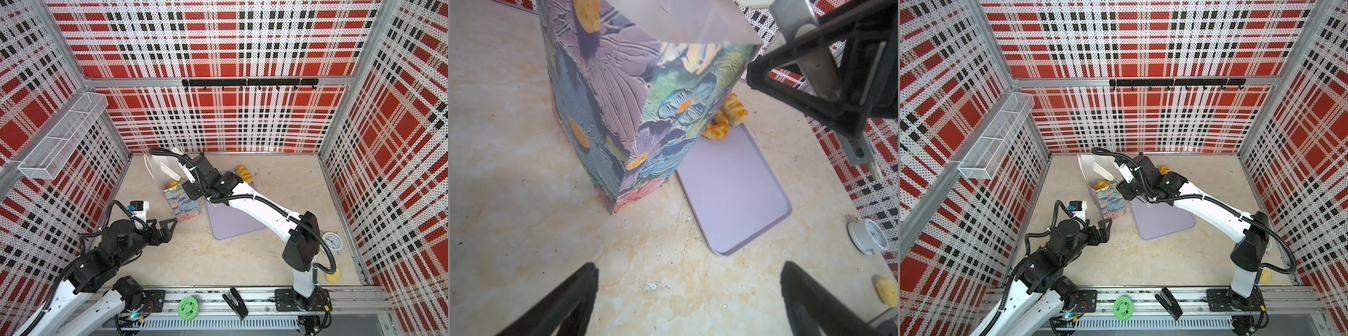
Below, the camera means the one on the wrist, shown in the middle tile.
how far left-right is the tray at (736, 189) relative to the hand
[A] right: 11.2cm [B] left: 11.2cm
[A]
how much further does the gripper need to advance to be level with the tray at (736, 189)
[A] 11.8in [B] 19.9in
[A]
